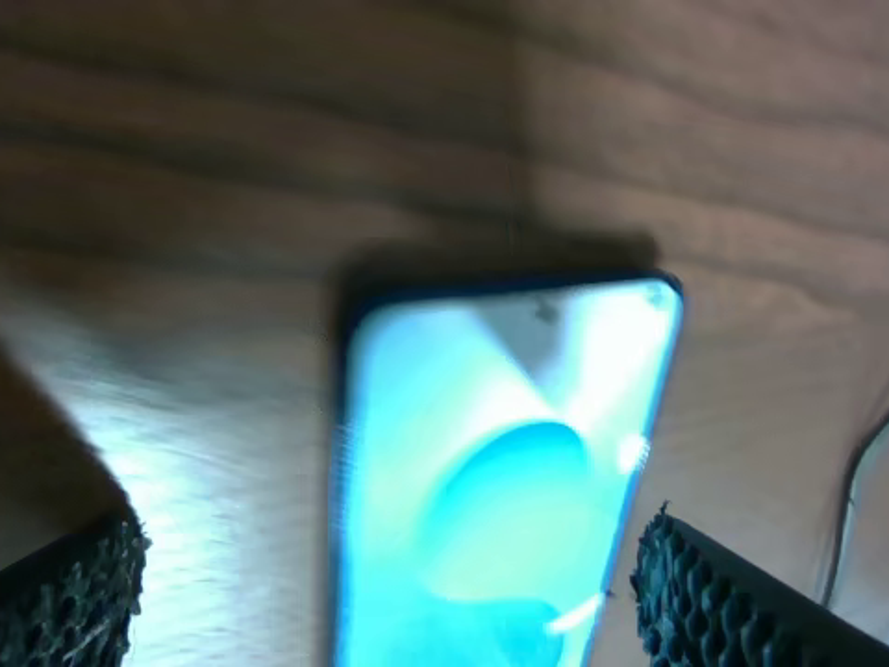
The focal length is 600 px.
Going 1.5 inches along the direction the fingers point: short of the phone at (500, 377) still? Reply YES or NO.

NO.

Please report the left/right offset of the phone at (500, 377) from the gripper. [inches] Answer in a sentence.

Centering the tool tip on the phone at (500, 377) calls for a sideways translation of 0.8 inches right.

